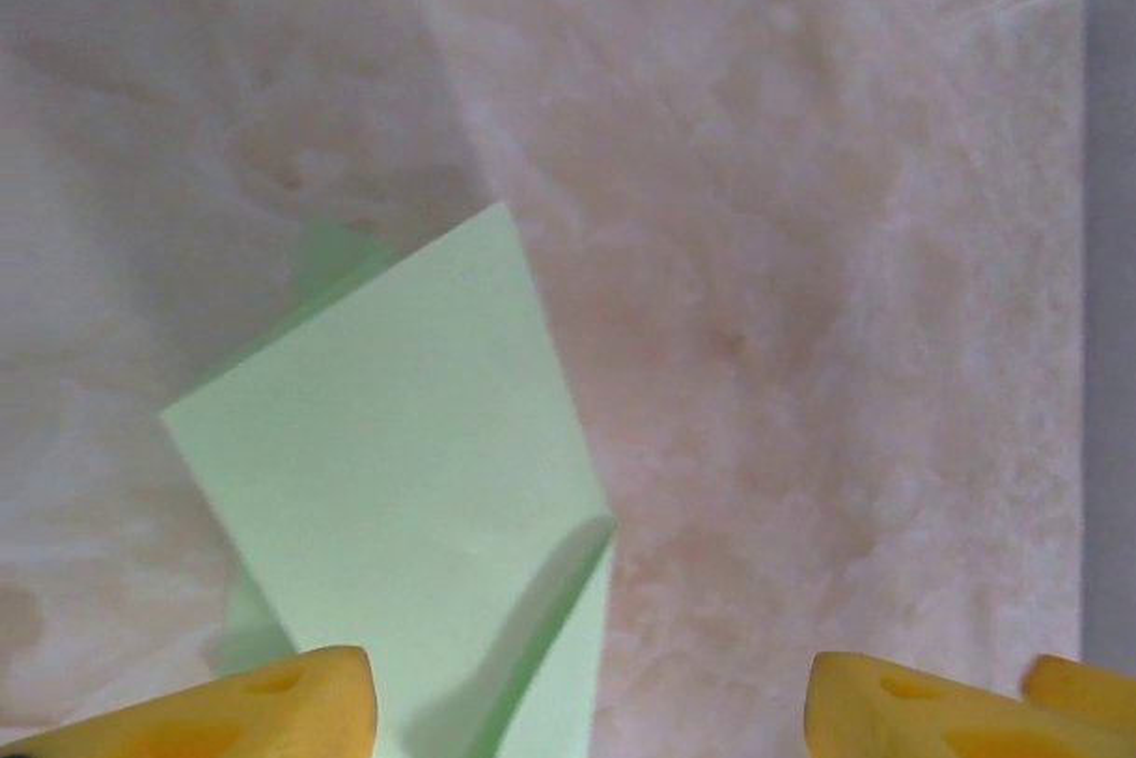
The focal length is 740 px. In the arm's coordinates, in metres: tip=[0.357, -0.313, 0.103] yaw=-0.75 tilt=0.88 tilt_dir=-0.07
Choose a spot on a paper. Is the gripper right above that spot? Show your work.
Paper: pixel (392, 463)
Where the gripper would land: (315, 594)
Error right in the image ≈ 0.017 m
Error up in the image ≈ 0.028 m
Image right, in the arm's axes = (cos(yaw), sin(yaw)) = (cos(-0.75), sin(-0.75)) = (0.732, -0.682)
Image up, in the arm's axes = (-sin(yaw), cos(yaw)) = (0.682, 0.732)
Move = error right × image right + error up × image up = 0.017 × (0.732, -0.682) + 0.028 × (0.682, 0.732) = (0.032, 0.009) m
Target = tip + move = (0.357, -0.313) + (0.032, 0.009) = (0.389, -0.304) m
Distance to move = √(0.032² + 0.009²) = 0.033 m
Lined up (within 0.02 m)? 0.033 ≥ 0.02, so no
